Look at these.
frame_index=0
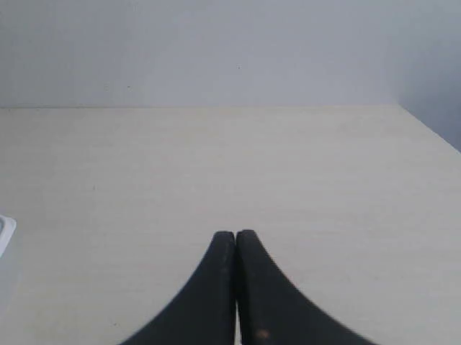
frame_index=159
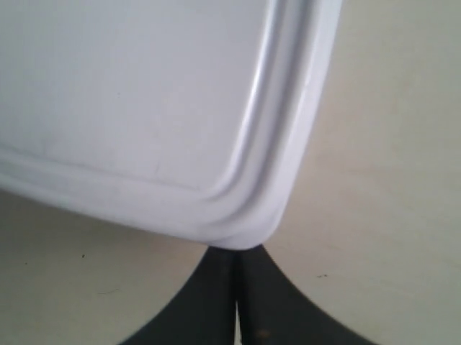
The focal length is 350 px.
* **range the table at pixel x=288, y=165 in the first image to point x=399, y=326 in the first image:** 259mm
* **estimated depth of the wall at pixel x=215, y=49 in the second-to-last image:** 643mm
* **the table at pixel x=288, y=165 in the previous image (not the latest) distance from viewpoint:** 520mm
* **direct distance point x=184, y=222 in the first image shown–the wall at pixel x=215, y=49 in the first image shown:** 360mm
